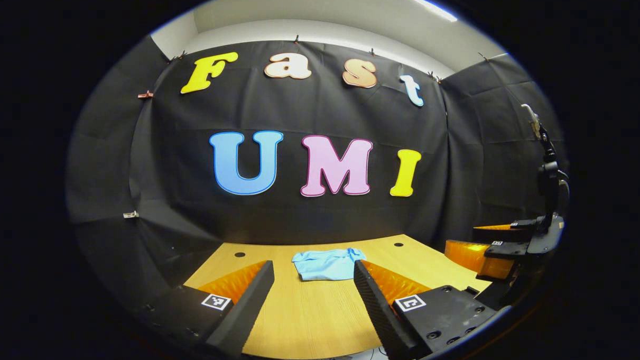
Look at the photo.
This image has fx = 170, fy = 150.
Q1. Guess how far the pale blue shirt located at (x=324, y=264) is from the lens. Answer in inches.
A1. That's 25.5 inches.

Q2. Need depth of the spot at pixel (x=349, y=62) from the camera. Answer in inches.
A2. Approximately 30.8 inches.

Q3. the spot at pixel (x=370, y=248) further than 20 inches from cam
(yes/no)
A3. yes

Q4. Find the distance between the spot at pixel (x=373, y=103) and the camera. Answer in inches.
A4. Estimated at 32.4 inches.

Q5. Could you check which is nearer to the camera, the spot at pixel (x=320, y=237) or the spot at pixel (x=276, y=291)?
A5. Pretty sure it's the spot at pixel (x=276, y=291).

